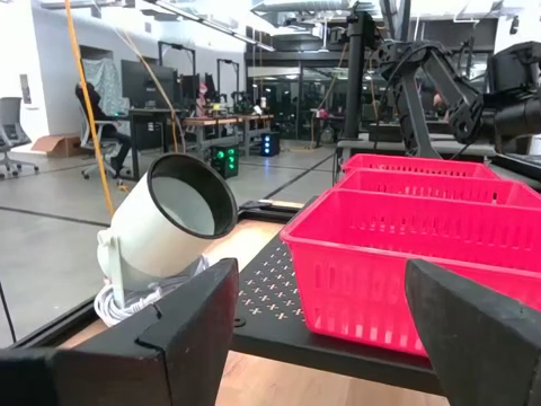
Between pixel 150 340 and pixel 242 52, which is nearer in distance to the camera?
pixel 150 340

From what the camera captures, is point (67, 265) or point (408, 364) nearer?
point (408, 364)

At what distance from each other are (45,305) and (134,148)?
282.4 cm

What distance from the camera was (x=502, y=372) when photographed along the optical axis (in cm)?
6.3

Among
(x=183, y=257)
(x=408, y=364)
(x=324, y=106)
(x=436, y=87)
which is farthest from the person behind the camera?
(x=324, y=106)

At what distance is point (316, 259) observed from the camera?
0.737 feet

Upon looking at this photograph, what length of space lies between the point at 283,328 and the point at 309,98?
6.038m

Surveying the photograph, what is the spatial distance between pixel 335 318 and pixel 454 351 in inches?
6.73

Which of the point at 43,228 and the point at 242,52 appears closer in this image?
the point at 43,228

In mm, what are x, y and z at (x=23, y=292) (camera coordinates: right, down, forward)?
(-1518, 552, 2299)

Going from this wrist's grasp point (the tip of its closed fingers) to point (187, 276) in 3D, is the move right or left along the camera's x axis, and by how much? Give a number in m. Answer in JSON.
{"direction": "left", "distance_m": 0.120}

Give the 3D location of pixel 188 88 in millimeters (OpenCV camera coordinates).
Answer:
(-1132, -1593, 5154)

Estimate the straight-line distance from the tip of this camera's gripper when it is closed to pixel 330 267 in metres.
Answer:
0.119

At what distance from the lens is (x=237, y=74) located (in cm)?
600.6

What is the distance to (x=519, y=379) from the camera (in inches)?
2.32

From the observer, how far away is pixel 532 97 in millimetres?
484

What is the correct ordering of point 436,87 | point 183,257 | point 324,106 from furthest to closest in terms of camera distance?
1. point 324,106
2. point 436,87
3. point 183,257

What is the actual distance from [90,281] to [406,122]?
2.334 m

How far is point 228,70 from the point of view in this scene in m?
5.938

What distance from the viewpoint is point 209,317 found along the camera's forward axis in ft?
0.260

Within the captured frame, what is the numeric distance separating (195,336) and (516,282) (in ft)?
0.564

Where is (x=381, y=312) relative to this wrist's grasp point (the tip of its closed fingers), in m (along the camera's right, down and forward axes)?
(0.054, 0.049, 0.118)

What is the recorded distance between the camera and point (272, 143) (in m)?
5.979

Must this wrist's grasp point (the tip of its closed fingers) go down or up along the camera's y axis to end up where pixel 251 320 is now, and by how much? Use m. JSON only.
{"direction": "down", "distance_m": 0.067}

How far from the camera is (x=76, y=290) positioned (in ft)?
7.588

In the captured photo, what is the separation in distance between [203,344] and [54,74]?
6119mm

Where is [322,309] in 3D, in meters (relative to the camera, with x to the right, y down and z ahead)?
(0.035, 0.071, 0.242)
